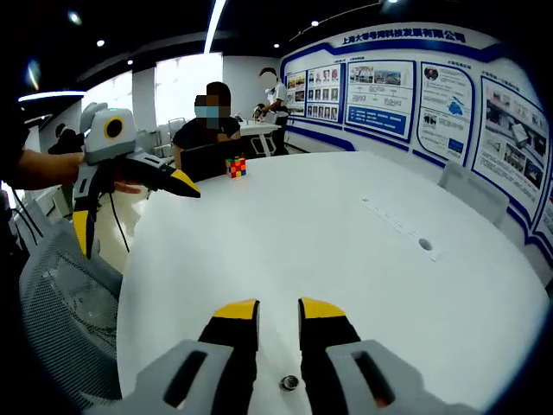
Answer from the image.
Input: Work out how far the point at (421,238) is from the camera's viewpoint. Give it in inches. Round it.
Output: 13
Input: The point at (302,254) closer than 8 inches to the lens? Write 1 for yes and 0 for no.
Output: 0
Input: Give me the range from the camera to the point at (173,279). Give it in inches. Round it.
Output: 10
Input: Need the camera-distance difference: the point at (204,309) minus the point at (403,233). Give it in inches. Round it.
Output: -5
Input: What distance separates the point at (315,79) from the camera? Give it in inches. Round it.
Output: 108
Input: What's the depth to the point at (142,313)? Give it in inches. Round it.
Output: 7
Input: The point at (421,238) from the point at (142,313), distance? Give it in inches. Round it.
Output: 22
